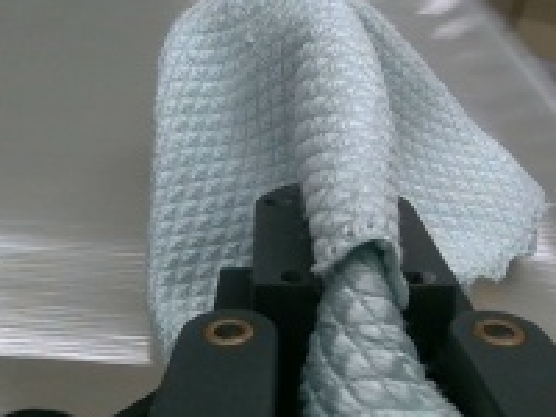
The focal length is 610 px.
### Depth reading at point column 415, row 293? In millimetres, please. Reply in plain English.
I'd say 80 mm.

### Give me the range from the camera to point column 309, row 329. In millimetres, please. Reply in plain English.
Roughly 80 mm.

### At what distance from the camera does point column 373, row 329 appear? In millimetres, please. Reply in plain English.
Close to 78 mm.

### Pick the farther one: point column 446, row 398 or point column 554, row 26. Reply in plain English.
Point column 554, row 26 is farther.

### Please tell me the depth of point column 382, row 298 as seen from the camera. In millimetres, please. Reply in plain English.
81 mm.

### Looking at this photo, what's the depth of point column 540, row 368? In millimetres, please. Reply in plain English.
It's about 66 mm away.

